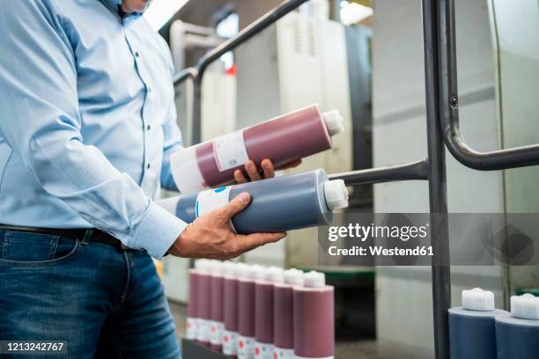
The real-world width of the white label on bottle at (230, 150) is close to 67 mm.
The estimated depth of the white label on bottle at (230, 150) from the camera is 1264 mm.
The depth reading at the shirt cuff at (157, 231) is 1108 mm.
